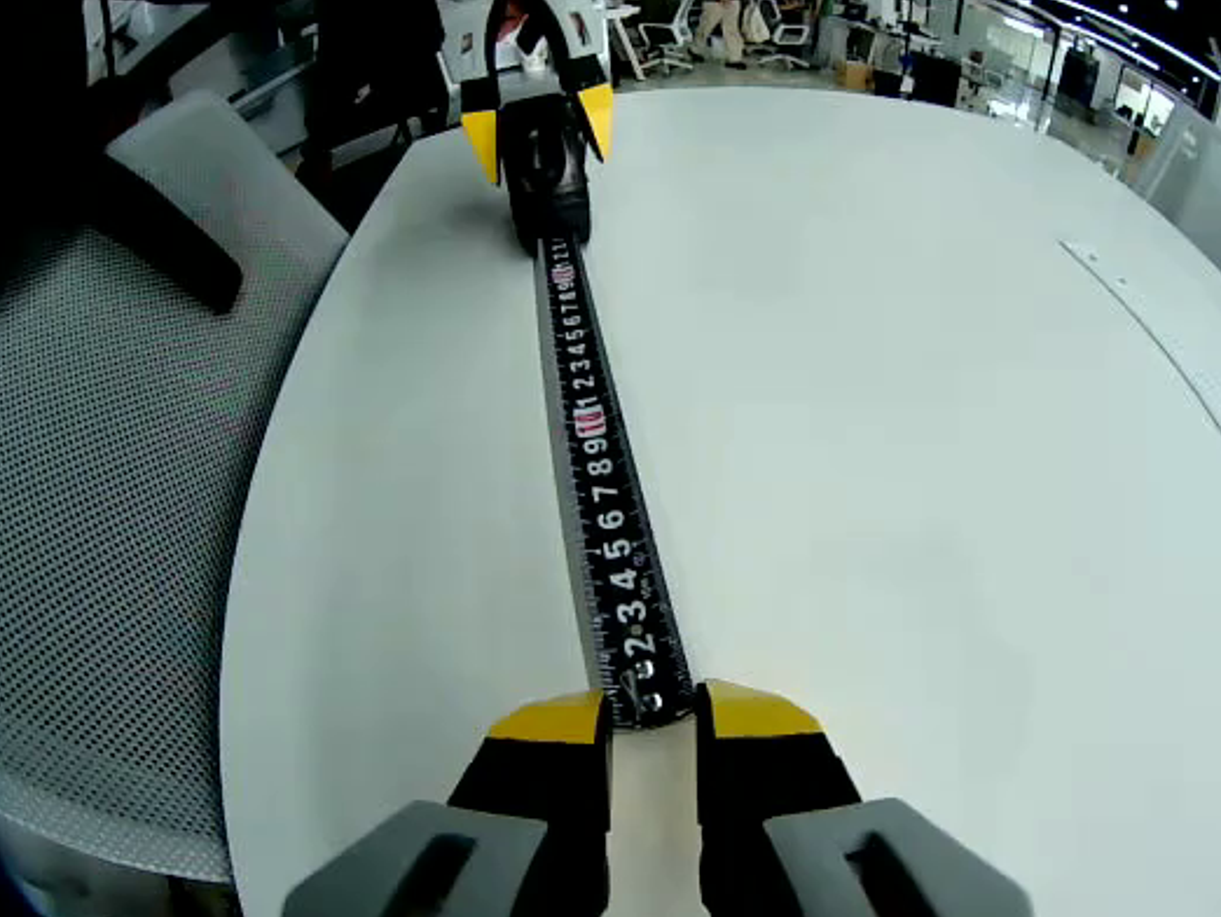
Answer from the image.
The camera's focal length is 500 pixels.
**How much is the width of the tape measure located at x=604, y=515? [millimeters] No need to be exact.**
25 mm

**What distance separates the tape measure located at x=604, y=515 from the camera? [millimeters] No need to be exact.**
156 mm

